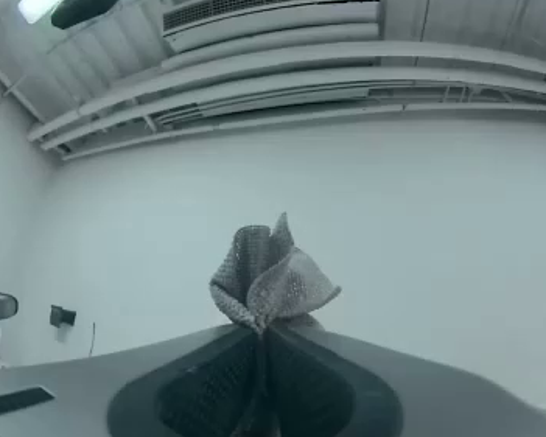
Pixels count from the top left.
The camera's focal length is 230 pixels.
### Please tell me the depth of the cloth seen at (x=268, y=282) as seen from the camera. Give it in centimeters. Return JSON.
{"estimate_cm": 11}

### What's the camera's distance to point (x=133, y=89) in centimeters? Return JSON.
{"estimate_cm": 149}

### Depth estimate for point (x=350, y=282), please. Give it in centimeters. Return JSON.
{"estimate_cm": 114}

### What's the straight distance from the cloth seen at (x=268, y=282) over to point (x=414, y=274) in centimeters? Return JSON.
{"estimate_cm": 123}

